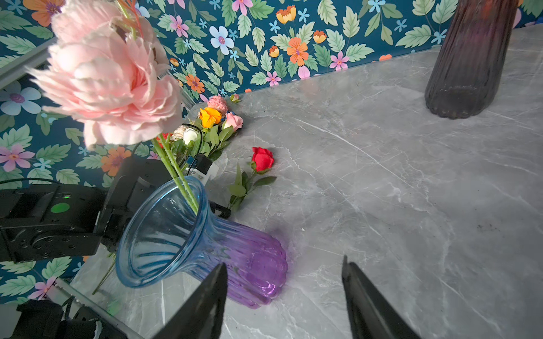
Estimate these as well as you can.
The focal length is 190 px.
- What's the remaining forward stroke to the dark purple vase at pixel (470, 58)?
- The dark purple vase at pixel (470, 58): 0.258 metres.
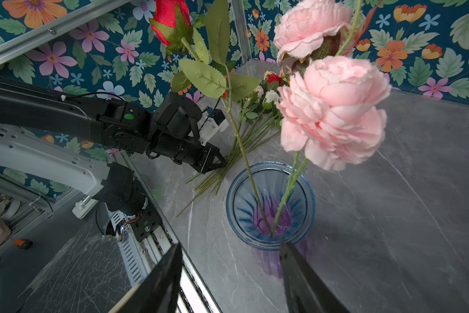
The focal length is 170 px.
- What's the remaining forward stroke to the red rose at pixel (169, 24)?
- The red rose at pixel (169, 24): 0.210 metres.
